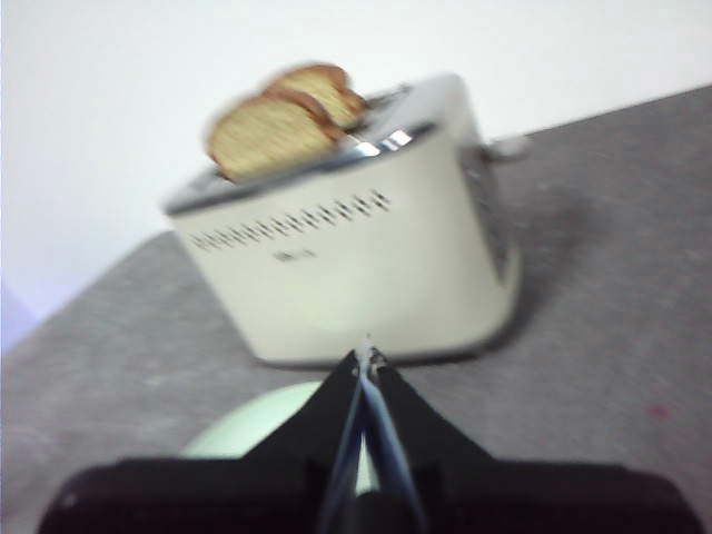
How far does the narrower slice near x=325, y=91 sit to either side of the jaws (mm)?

left by 29 millimeters

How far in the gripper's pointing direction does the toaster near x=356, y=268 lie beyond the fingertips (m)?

0.211 meters

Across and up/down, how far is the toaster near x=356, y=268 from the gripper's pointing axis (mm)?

left by 5 millimeters / down by 57 millimeters

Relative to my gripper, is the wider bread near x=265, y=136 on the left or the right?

left

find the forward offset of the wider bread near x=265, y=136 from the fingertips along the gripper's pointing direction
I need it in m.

0.240 meters

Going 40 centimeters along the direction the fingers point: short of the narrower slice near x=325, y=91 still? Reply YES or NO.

NO

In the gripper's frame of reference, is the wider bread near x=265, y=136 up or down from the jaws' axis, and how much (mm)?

up by 30 millimeters

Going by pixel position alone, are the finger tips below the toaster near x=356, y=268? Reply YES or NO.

YES

